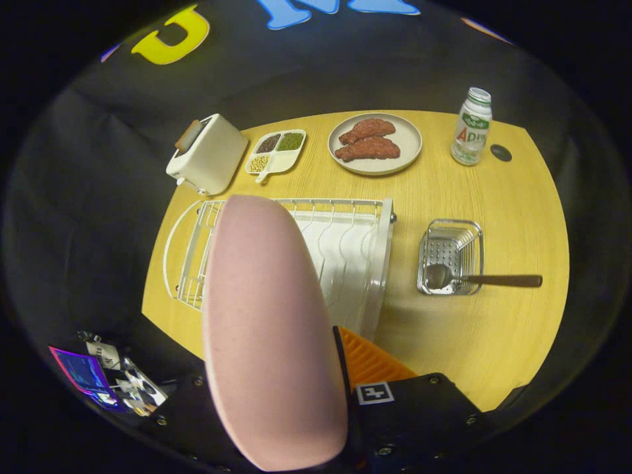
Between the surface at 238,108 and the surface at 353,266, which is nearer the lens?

That would be the surface at 353,266.

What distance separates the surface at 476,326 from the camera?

22.6 centimeters from the camera.

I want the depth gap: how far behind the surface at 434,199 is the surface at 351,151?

Roughly 8.7 centimeters farther from the camera.

